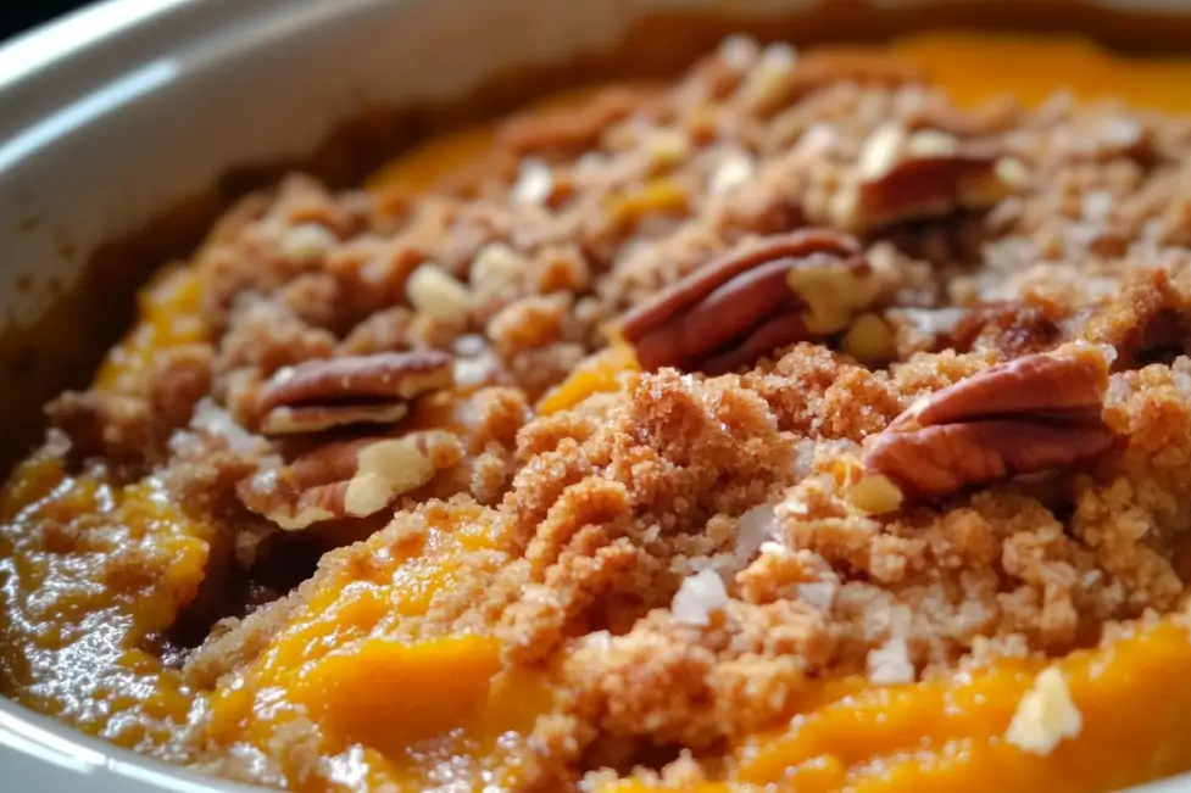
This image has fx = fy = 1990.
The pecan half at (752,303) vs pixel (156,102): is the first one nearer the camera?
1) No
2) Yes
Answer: 2) Yes
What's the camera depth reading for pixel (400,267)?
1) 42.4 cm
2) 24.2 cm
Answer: 2) 24.2 cm
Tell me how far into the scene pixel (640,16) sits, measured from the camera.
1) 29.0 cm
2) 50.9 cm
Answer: 1) 29.0 cm
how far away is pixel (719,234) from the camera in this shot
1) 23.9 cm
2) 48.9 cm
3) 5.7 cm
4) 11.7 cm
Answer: 1) 23.9 cm
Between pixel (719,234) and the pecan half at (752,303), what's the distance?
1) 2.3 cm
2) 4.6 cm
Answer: 1) 2.3 cm
